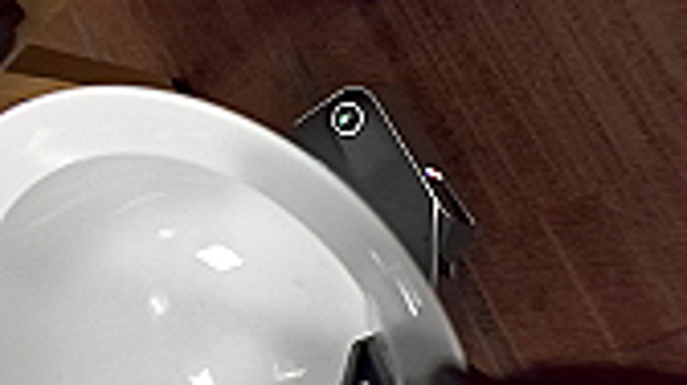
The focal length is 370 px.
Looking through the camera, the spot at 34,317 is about 15.7 centimeters away.
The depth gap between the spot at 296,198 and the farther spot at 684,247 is 55.5 centimeters.
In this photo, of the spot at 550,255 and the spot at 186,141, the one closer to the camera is the spot at 186,141.
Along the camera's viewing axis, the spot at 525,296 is 79.0 centimeters out.
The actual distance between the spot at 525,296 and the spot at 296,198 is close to 81.1 centimeters.
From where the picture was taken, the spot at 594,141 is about 71.4 centimeters away.
